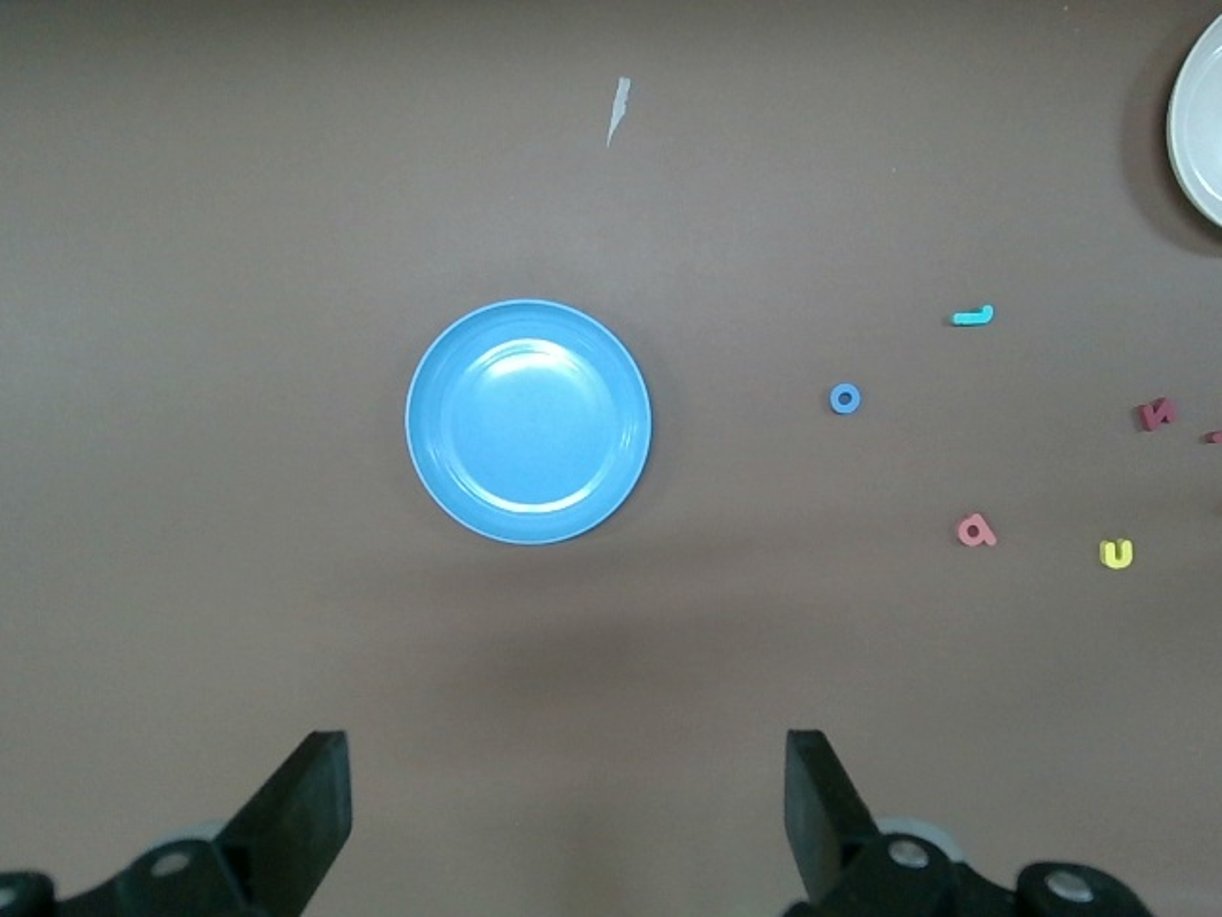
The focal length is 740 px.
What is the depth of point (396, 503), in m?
0.629
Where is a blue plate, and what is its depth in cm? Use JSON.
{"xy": [529, 419], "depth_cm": 61.5}
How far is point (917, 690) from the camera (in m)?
0.651
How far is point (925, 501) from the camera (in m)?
0.630
